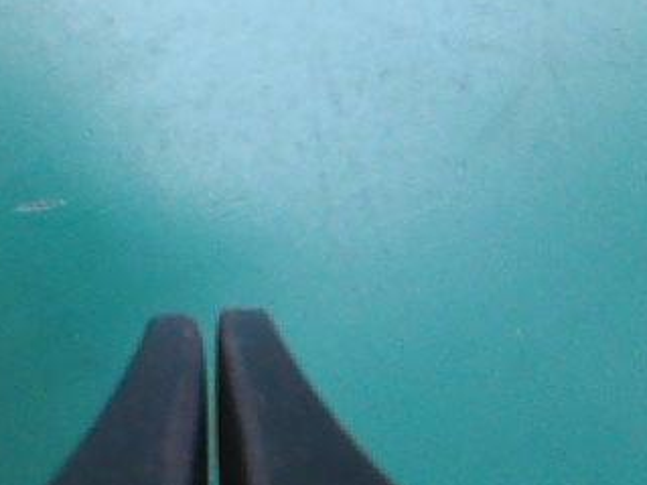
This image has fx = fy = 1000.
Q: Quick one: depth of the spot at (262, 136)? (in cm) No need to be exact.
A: ~21 centimeters
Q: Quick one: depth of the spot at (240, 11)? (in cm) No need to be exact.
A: ~20 centimeters
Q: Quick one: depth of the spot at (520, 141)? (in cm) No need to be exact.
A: ~22 centimeters
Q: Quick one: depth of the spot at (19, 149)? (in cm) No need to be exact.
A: ~19 centimeters
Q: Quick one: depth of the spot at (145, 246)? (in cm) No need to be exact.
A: ~20 centimeters
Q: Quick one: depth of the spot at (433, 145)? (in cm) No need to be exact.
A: ~22 centimeters
